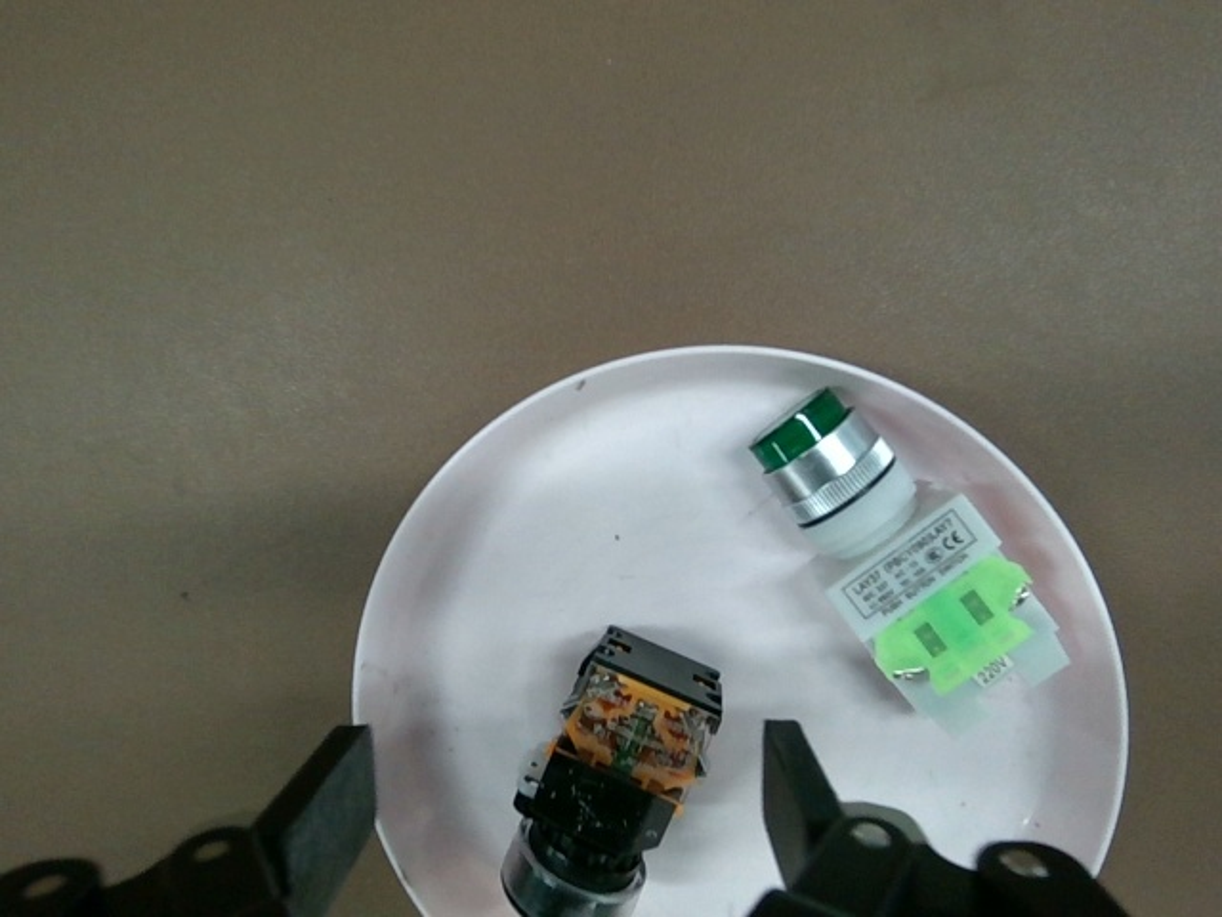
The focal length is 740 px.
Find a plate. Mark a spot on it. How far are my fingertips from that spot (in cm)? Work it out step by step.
Where the fingertips would meet: at (570, 746), depth ≈ 16.4 cm
Plate: at (608, 501), depth ≈ 19.2 cm
Ahead = object depth − fingertip depth = 19.2 − 16.4 = 2.8 cm
Right of the fingertips ≈ 0.8 cm
Down from the fingertips ≈ -5.3 cm
Straight-line distance = √(ahead² + right² + down²) = √(2.8² + 0.8² + (-5.3)²) = 6.0 cm
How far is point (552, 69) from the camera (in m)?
0.187
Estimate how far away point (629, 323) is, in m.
0.191
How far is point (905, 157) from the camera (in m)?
0.178
